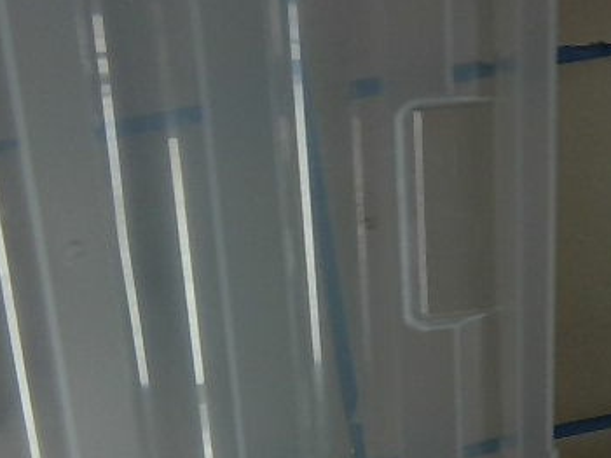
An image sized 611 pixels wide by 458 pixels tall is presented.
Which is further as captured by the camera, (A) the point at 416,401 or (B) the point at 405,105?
(A) the point at 416,401

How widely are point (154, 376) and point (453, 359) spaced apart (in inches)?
7.18

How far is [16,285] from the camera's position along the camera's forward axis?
48.3cm

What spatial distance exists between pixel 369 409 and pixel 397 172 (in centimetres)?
15.2

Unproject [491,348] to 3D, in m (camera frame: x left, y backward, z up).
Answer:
(-0.116, -0.496, -0.075)

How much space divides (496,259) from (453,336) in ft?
0.18

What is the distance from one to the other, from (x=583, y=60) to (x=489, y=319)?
0.17m

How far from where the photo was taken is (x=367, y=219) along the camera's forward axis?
1.562ft

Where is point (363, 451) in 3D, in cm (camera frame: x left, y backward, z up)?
(-3.7, -51.1, -14.2)

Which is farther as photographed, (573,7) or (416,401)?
(416,401)

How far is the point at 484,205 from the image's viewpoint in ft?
1.56

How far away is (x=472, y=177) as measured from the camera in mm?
470

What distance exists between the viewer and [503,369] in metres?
0.50

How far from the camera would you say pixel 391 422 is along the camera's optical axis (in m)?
0.51

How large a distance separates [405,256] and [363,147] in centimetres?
7.0

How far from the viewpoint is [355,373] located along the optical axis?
49.8cm

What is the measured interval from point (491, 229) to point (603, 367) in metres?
0.12

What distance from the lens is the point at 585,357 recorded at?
49.8 centimetres

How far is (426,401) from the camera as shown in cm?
50.4

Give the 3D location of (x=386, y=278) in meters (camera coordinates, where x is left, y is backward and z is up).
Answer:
(-0.049, -0.485, -0.030)
